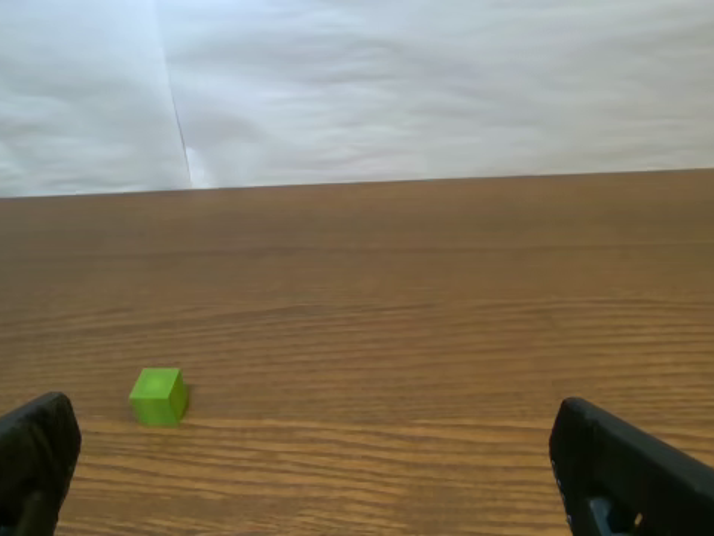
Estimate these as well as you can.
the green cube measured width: 3.5 cm.
